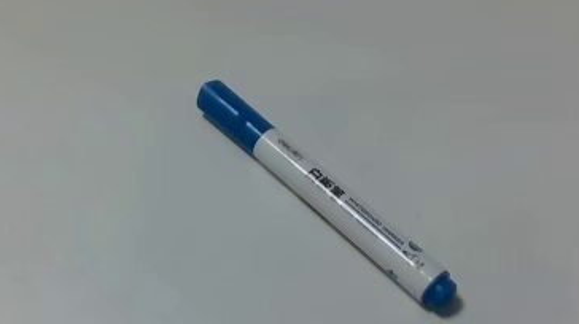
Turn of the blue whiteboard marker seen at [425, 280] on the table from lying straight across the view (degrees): 46
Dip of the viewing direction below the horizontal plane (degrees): 54
